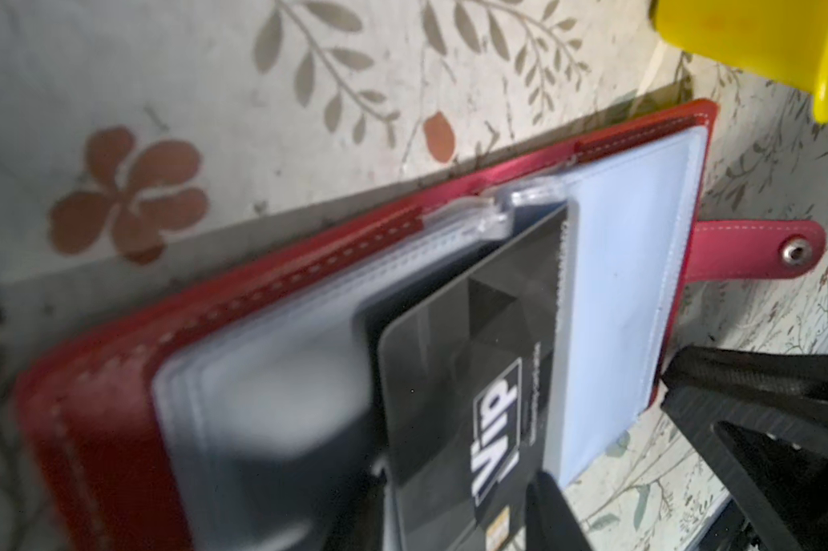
* **forward gap from the fingertips along the approach axis to the yellow tray located at (811, 5) (centimetres):** 3.7
* **end effector aim correction toward the yellow tray located at (811, 5) (centimetres):** 6.4 to the right, then 7.4 up
